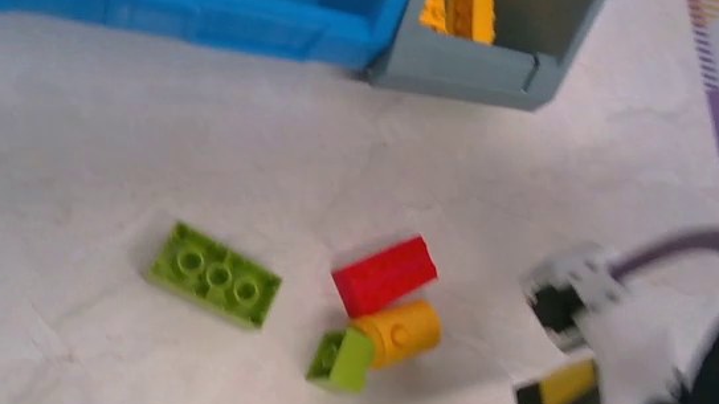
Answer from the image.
Left or right: which way does the green brick at pixel (196,266) travel to reach the red lego at pixel (379,280) in this shot?
A) left
B) right
-> B)
Is the width of the green brick at pixel (196,266) larger than 70 millimeters?
A) No
B) Yes
-> A)
Can you tell me if the red lego at pixel (379,280) is narrow enough for a gripper that opens to 53 millimeters?
A) Yes
B) No
-> A)
